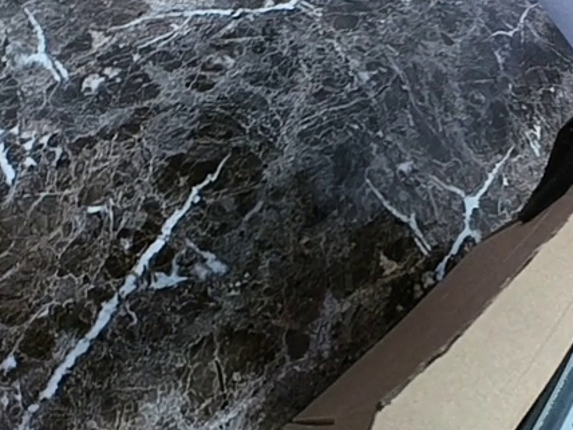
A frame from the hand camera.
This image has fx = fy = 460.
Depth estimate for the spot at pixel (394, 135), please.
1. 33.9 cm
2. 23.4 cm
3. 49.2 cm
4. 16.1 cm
1. 33.9 cm

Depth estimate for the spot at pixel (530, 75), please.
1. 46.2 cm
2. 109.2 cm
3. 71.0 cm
1. 46.2 cm

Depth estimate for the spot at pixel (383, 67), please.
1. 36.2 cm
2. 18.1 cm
1. 36.2 cm

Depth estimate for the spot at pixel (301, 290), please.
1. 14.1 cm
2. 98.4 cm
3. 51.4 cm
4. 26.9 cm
4. 26.9 cm

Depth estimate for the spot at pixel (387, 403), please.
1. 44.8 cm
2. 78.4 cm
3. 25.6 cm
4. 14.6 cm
4. 14.6 cm

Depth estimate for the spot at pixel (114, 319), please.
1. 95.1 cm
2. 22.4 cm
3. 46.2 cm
2. 22.4 cm

